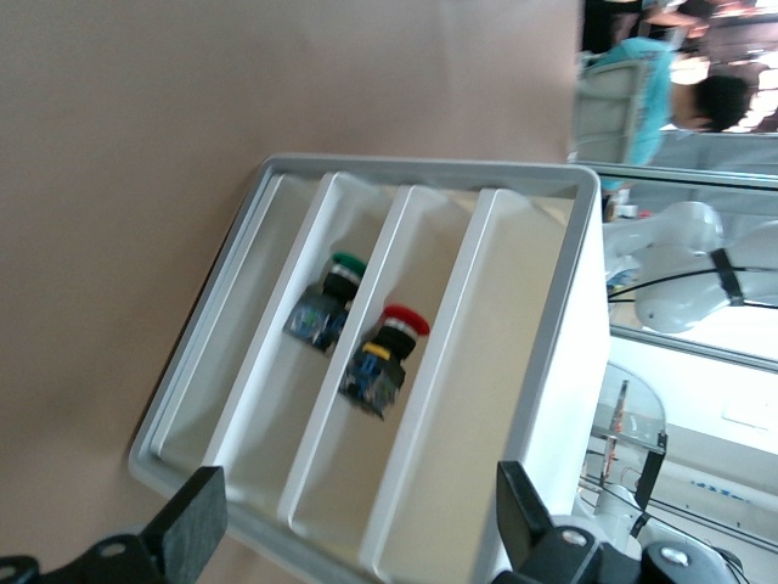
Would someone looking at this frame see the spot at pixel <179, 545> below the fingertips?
yes
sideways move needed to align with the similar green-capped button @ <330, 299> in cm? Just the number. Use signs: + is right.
-3.9
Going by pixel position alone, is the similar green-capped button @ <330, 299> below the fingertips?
no
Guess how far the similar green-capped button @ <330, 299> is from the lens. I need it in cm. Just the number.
36.5
